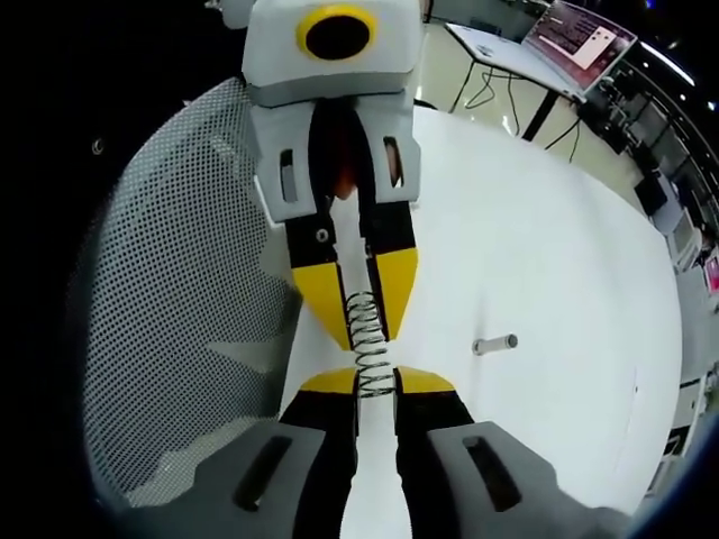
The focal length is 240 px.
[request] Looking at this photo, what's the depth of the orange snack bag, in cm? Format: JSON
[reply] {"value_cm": null}
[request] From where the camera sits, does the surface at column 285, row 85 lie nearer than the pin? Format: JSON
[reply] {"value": true}
